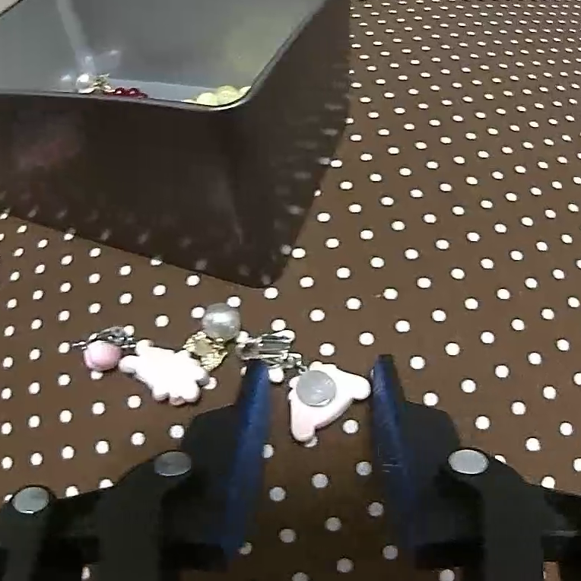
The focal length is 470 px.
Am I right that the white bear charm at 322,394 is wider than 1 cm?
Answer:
yep
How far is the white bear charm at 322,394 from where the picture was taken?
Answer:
Somewhere near 12.2 cm.
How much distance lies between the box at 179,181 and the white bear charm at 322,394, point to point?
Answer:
Best guess: 6.7 cm.
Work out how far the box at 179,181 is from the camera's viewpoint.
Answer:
It's roughly 11.5 cm from the lens.
